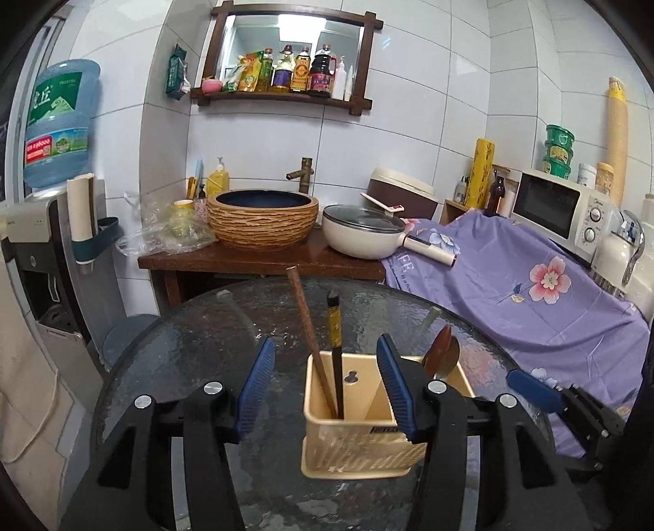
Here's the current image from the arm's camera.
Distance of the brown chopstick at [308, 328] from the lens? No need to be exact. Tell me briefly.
It's roughly 0.20m from the lens.
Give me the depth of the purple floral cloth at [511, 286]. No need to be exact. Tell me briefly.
That's 0.69m.
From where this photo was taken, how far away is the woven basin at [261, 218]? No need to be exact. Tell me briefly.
I'd estimate 0.67m.
